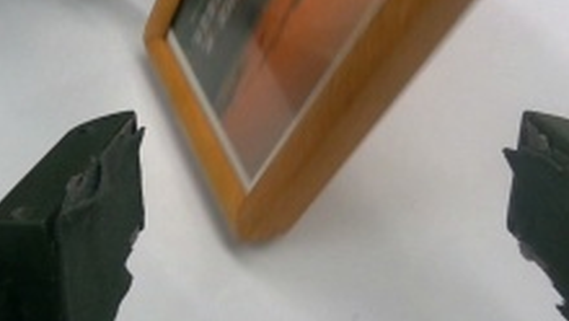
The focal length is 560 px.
> Which one is more in the foreground, pixel x=334, y=205 or pixel x=327, y=55?
Pixel x=327, y=55
> From the camera, how far is pixel x=210, y=37? (Unit: millimetres)
Around 226 mm
> From the camera, how far is pixel x=236, y=94? (Unit: millimetres)
Around 215 mm
> what is distance of pixel x=469, y=195 to the camera
(Unit: millimetres)
Around 245 mm
> What's the straight distance from pixel x=236, y=94 over to pixel x=368, y=63? (Unit: millimetres)
Around 66 mm
> Which has the lower depth value, pixel x=368, y=304 or pixel x=368, y=63?
Pixel x=368, y=63
